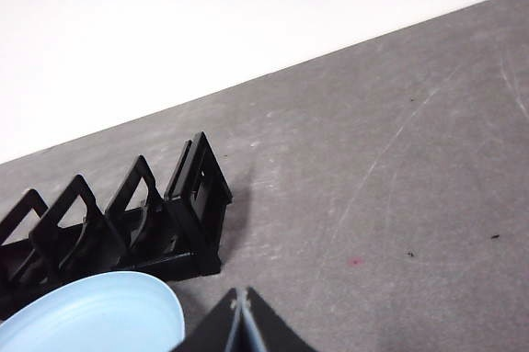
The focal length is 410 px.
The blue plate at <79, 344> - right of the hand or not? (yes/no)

No

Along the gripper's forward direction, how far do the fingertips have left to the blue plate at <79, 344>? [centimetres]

14.9 cm

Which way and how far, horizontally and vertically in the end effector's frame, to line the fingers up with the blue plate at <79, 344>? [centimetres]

Left 12.5 cm / down 13.4 cm

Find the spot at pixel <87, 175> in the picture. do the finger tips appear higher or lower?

Lower

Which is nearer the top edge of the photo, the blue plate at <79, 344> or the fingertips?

The fingertips

